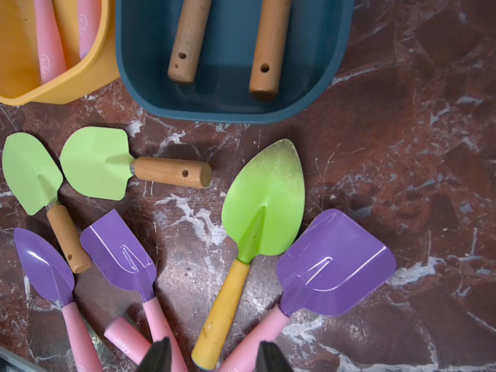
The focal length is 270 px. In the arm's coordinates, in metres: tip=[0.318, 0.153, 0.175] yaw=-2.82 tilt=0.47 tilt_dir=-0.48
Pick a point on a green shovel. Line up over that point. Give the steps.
Green shovel: pixel (264, 203)
Going straight down, the gripper lands at: (273, 236)
Offset right in the picture: about -0.009 m
Offset up in the picture: about 0.028 m
Picture right, in the arm's axes = (cos(yaw), sin(yaw)) = (cos(-2.82), sin(-2.82)) = (-0.949, -0.316)
Picture up, in the arm's axes = (-sin(yaw), cos(yaw)) = (0.316, -0.949)
Move = offset right * picture right + offset up * picture up = -0.009 * (-0.949, -0.316) + 0.028 * (0.316, -0.949) = (0.017, -0.024) m
Target = tip + move = (0.318, 0.153) + (0.017, -0.024) = (0.335, 0.129) m
Length of the move = sqrt(0.017^2 + (-0.024)^2) = 0.029 m
Lined up before moving (within 0.02 m)? 0.029 >= 0.02, so no
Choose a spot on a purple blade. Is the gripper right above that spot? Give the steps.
Purple blade: pixel (117, 252)
Going straight down, the gripper lands at: (273, 236)
Offset right in the picture: about -0.171 m
Offset up in the picture: about -0.032 m
Picture right, in the arm's axes = (cos(yaw), sin(yaw)) = (cos(-2.82), sin(-2.82)) = (-0.949, -0.316)
Picture up, in the arm's axes = (-sin(yaw), cos(yaw)) = (0.316, -0.949)
Move = offset right * picture right + offset up * picture up = -0.171 * (-0.949, -0.316) + (-0.032) * (0.316, -0.949) = (0.152, 0.084) m
Target = tip + move = (0.318, 0.153) + (0.152, 0.084) = (0.470, 0.237) m
Length of the move = sqrt(0.152^2 + 0.084^2) = 0.174 m
Lined up (within 0.02 m)? 0.174 >= 0.02, so no
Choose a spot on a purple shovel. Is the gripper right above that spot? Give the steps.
Purple shovel: pixel (46, 267)
Going straight down, the gripper lands at: (273, 236)
Offset right in the picture: about -0.287 m
Offset up in the picture: about -0.064 m
Picture right, in the arm's axes = (cos(yaw), sin(yaw)) = (cos(-2.82), sin(-2.82)) = (-0.949, -0.316)
Picture up, in the arm's axes = (-sin(yaw), cos(yaw)) = (0.316, -0.949)
Move = offset right * picture right + offset up * picture up = -0.287 * (-0.949, -0.316) + (-0.064) * (0.316, -0.949) = (0.252, 0.151) m
Target = tip + move = (0.318, 0.153) + (0.252, 0.151) = (0.570, 0.304) m
Length of the move = sqrt(0.252^2 + 0.151^2) = 0.294 m
Lined up (within 0.02 m)? 0.294 >= 0.02, so no
